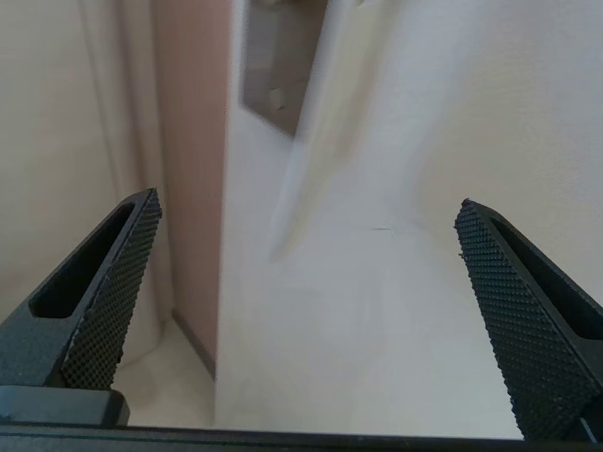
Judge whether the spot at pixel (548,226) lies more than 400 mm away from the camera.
No
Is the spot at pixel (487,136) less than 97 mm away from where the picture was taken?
No
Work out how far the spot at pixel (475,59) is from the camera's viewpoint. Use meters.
I'd say 0.169 m.
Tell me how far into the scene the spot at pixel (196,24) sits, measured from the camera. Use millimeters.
I'd estimate 488 mm.
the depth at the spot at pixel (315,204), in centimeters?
Approximately 28.6 cm.
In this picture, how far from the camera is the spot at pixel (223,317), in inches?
20.4 in.
